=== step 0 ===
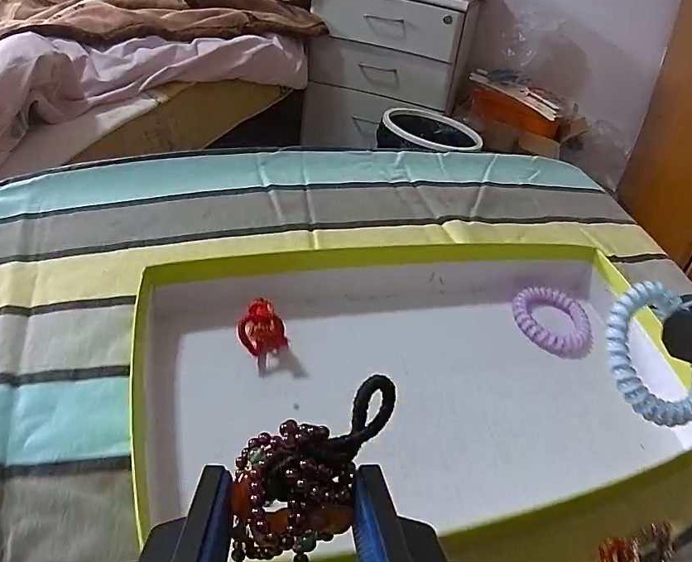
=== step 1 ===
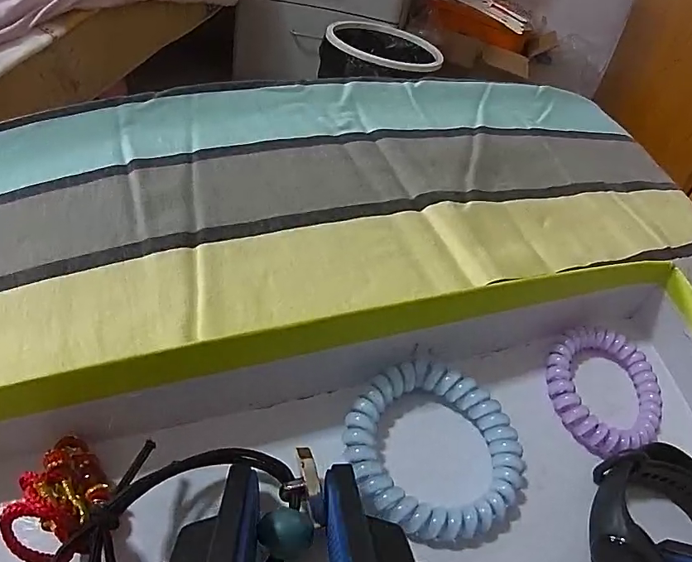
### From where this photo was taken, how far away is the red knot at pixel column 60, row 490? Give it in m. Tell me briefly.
Looks like 0.099 metres.

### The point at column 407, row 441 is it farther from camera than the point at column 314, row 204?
no

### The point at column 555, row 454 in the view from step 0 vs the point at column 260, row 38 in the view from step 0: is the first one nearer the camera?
yes

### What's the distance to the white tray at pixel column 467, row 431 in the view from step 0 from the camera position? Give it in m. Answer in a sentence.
That's 0.221 metres.

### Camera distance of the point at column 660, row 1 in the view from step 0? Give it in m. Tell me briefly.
1.209 metres, roughly.

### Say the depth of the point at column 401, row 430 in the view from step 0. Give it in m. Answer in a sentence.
It's roughly 0.216 metres from the lens.

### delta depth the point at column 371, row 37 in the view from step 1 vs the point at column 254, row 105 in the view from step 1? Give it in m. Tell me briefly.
0.790 metres more distance.

